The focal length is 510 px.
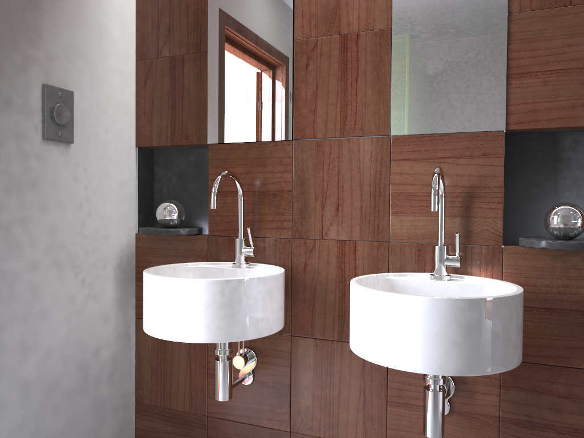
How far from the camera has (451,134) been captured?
56.9 inches

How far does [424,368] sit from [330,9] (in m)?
1.10

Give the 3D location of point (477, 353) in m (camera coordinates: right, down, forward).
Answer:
(0.39, 0.29, 1.07)

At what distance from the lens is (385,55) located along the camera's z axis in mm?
1513

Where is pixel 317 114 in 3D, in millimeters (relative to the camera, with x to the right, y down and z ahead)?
(82, -329, 1598)

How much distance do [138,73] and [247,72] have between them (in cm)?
45

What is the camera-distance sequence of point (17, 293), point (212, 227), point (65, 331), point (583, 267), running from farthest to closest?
point (212, 227)
point (65, 331)
point (17, 293)
point (583, 267)

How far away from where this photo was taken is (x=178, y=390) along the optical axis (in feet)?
5.97

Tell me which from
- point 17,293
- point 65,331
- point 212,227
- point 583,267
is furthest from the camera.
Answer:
point 212,227

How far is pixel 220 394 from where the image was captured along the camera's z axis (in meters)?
1.54

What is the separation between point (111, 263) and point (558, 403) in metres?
1.45

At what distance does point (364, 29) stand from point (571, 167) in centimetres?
72

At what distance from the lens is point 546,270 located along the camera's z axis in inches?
53.6

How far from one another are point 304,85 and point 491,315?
910 millimetres

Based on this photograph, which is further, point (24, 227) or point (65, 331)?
point (65, 331)

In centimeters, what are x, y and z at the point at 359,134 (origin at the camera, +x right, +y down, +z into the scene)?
(21, -26, 155)

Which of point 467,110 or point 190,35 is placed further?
point 190,35

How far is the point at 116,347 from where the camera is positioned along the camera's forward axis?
1795 millimetres

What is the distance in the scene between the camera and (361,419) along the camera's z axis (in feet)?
5.13

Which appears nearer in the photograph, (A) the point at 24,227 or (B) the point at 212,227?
(A) the point at 24,227

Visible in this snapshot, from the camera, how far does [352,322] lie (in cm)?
125

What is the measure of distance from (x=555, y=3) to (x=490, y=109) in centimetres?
31

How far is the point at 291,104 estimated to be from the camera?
163 cm
